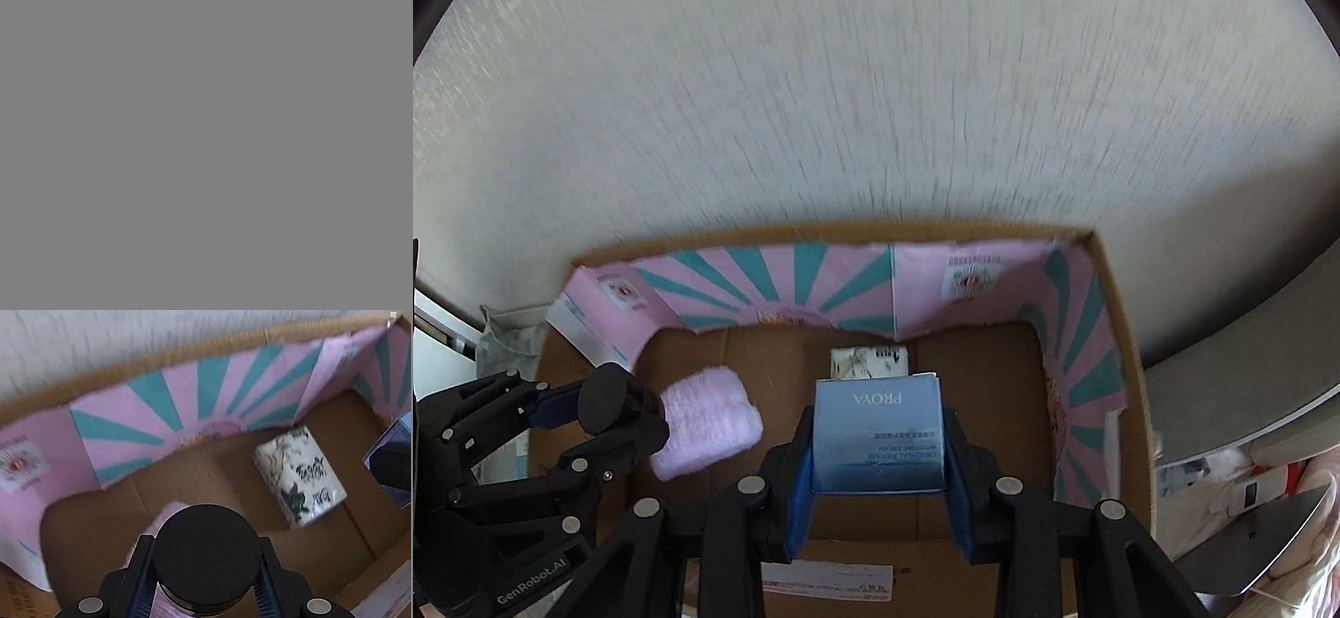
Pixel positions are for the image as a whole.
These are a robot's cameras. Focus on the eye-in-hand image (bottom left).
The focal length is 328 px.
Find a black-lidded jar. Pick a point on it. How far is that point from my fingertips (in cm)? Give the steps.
Where the fingertips would meet: pixel (207, 554), depth ≈ 13.1 cm
Black-lidded jar: pixel (203, 557), depth ≈ 9.7 cm
Forward = object depth − fingertip depth = 9.7 − 13.1 = -3.4 cm
Right of the fingertips ≈ -0.1 cm
Down from the fingertips ≈ -0.8 cm
Distance = √(forward² + right² + down²) = √((-3.4)² + (-0.1)² + (-0.8)²) = 3.5 cm
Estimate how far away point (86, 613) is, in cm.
7.4
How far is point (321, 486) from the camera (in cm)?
21.8
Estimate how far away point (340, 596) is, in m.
0.196
